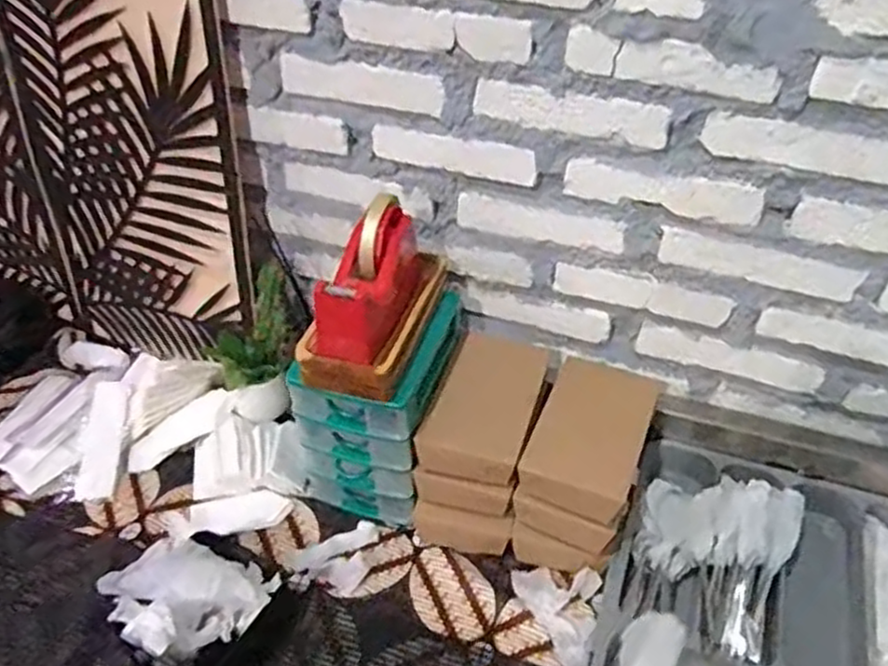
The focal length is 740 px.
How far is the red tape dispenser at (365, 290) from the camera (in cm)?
73.7
